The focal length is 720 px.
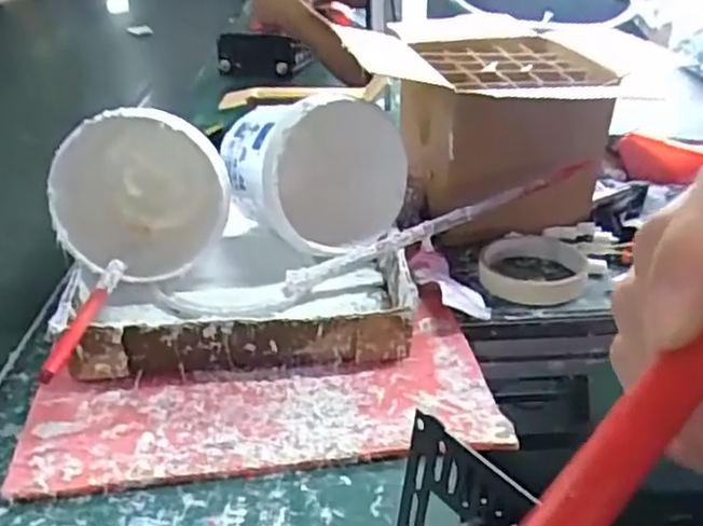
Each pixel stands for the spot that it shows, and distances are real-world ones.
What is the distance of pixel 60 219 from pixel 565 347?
0.385m

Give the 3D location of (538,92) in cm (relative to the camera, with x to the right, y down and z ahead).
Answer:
(14.9, -13.6, 57.1)

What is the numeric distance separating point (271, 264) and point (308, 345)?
127mm

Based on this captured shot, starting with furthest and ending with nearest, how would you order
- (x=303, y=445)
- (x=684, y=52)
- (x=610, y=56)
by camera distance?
(x=684, y=52) > (x=610, y=56) > (x=303, y=445)

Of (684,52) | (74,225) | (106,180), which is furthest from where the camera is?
(684,52)

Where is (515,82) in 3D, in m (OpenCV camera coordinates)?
(0.135, -0.149, 0.591)

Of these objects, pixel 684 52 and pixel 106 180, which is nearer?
pixel 106 180

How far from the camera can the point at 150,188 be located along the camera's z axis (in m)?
0.630

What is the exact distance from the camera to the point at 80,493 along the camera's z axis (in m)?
0.376

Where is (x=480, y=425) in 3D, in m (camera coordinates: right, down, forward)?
(0.076, 0.096, 0.425)

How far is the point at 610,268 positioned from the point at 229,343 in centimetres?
32.2

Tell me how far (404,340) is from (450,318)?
5.5cm

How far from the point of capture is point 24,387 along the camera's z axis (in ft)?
1.503

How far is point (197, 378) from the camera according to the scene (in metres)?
0.465

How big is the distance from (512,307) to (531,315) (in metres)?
0.015

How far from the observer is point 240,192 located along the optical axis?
0.592 m

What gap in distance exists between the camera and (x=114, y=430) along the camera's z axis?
0.414 m

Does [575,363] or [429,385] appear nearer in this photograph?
[429,385]

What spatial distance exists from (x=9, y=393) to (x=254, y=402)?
0.522ft

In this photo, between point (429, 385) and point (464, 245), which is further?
point (464, 245)

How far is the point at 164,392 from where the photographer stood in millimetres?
444

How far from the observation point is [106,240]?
552 mm

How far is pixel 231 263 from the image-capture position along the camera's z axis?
1.864 ft
